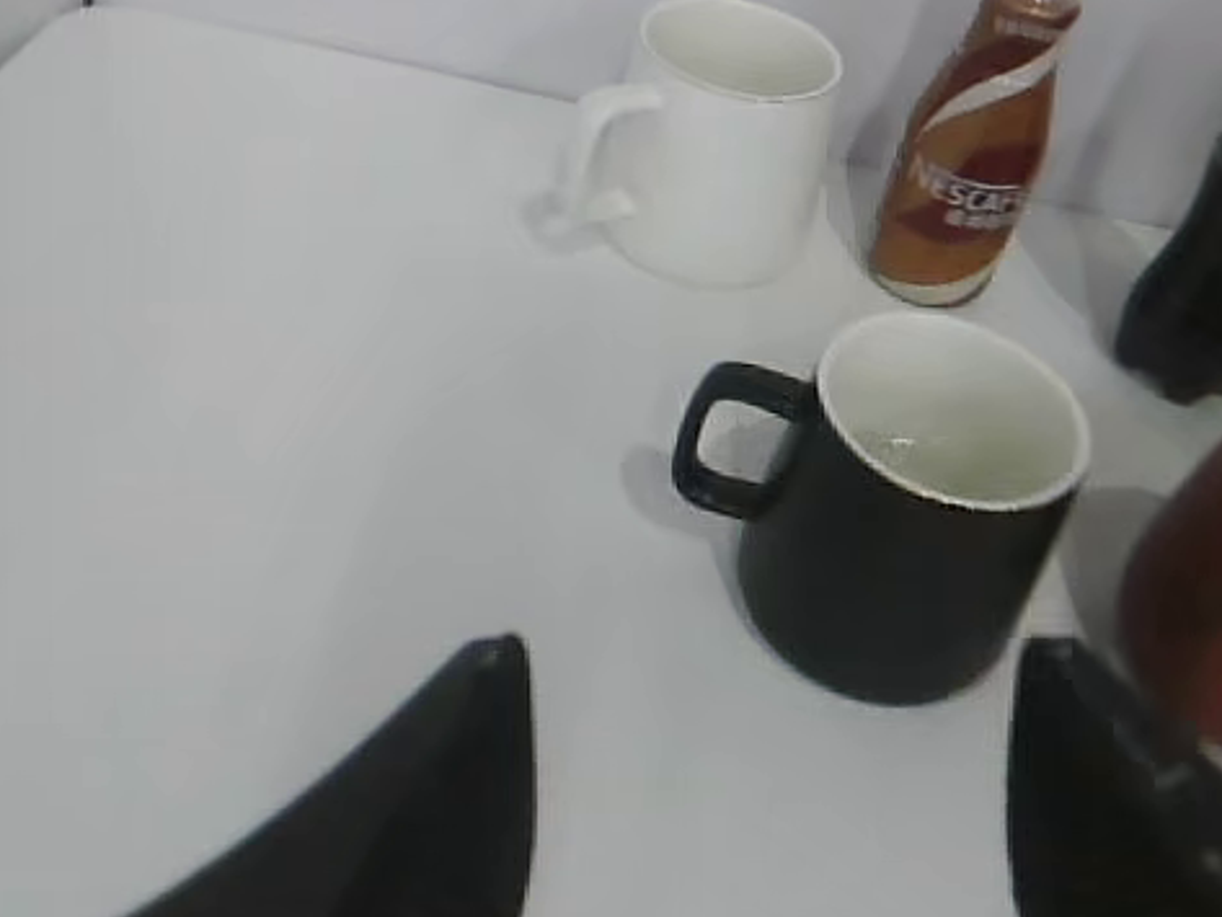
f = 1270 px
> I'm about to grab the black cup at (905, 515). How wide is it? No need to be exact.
4 inches, roughly.
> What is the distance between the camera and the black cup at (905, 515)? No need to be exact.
13 inches from the camera.
